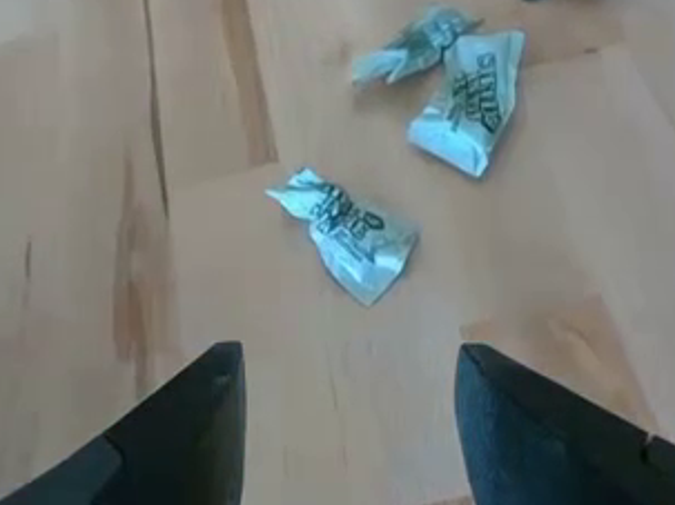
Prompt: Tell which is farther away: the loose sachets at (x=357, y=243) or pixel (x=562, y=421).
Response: The loose sachets at (x=357, y=243).

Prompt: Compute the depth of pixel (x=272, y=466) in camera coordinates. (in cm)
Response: About 21.1 centimeters.

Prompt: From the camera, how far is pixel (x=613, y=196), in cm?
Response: About 23.7 centimeters.

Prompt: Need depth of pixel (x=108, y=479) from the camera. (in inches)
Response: About 2.5 inches.

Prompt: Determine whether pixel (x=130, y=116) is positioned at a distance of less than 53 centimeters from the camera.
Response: Yes.

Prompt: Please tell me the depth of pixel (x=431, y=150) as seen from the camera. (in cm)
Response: About 25.1 centimeters.

